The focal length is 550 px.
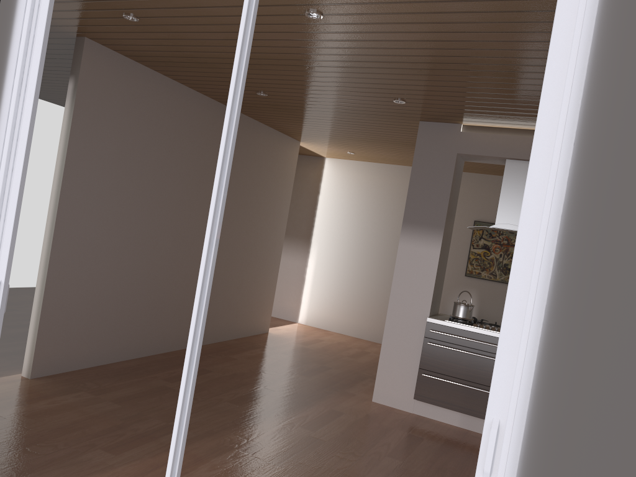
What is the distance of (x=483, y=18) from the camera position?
2753 millimetres

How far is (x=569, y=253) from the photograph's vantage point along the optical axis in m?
1.47

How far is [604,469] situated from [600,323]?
37 centimetres

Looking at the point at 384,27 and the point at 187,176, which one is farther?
the point at 187,176

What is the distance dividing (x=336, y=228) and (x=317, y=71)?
4671mm

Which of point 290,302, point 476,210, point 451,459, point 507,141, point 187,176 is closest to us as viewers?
point 451,459

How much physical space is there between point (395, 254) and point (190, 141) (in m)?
3.85

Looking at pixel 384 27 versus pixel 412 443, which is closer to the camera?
pixel 384 27

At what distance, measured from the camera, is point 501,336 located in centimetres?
158

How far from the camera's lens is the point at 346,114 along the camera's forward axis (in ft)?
17.9

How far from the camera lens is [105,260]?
4.81 metres

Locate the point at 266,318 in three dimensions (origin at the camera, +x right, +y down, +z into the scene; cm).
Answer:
(-71, 111, 759)

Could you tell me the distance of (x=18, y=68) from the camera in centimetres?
244

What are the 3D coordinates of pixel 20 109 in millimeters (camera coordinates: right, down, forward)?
(-1320, -572, 2446)

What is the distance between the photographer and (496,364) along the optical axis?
159cm

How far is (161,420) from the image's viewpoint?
392cm

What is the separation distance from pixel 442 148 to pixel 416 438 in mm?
2557

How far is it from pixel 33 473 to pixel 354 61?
124 inches

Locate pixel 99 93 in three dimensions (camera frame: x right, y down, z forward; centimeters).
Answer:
(-178, -118, 447)

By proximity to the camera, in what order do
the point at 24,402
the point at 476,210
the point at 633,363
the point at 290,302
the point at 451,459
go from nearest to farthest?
1. the point at 633,363
2. the point at 24,402
3. the point at 451,459
4. the point at 476,210
5. the point at 290,302

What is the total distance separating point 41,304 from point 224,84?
244 cm

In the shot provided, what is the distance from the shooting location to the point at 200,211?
5.91 metres

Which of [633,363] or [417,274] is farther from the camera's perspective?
[417,274]
